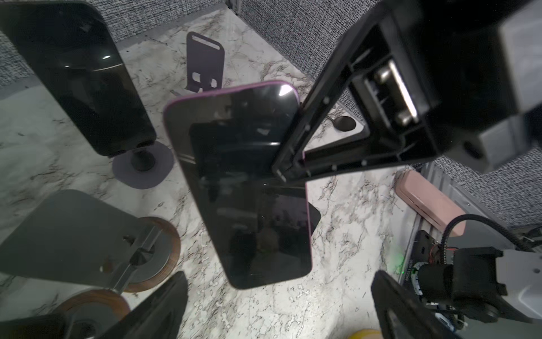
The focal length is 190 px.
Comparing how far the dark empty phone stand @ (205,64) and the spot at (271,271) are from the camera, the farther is the dark empty phone stand @ (205,64).
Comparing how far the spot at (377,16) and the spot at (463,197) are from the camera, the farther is the spot at (463,197).
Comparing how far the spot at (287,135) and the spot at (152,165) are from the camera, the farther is the spot at (152,165).
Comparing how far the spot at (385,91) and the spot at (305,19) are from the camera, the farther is the spot at (305,19).
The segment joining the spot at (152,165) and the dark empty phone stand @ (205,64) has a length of 178 millimetres.
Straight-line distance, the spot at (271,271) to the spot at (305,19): 568 millimetres.
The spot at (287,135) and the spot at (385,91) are 49 millimetres apart.
